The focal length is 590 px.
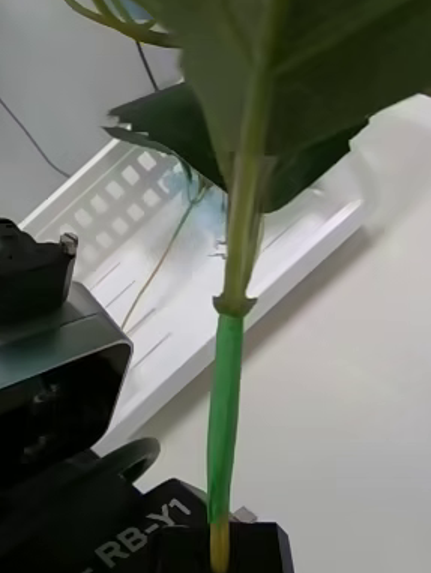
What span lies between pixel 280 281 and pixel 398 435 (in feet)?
0.526

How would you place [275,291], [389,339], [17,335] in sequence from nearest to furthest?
[17,335] → [389,339] → [275,291]

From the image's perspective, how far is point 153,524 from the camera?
16.4cm

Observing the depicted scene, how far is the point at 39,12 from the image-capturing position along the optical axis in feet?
6.095

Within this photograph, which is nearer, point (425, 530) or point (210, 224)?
point (425, 530)

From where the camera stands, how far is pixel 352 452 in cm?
43.5

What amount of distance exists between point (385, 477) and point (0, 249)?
0.363m

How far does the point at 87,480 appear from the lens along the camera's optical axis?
170mm

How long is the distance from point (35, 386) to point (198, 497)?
76 mm

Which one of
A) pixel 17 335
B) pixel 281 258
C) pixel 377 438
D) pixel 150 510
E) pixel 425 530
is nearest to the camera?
pixel 17 335

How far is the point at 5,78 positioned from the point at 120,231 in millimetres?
1467

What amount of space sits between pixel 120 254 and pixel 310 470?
0.374 m

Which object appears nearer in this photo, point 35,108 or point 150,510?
point 150,510

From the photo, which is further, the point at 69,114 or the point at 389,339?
the point at 69,114

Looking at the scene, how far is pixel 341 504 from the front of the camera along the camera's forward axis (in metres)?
0.418

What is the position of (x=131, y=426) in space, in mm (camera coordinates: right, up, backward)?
(-73, -121, -520)

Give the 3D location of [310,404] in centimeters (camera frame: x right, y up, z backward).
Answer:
(7.5, -9.3, -47.4)

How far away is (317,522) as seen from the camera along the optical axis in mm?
420

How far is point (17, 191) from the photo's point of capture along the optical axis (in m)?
2.131

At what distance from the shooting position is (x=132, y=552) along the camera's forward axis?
0.510ft

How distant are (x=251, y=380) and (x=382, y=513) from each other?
15.8cm

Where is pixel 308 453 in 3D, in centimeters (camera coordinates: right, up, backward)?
(7.0, -12.5, -45.1)

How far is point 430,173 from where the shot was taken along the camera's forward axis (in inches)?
21.45
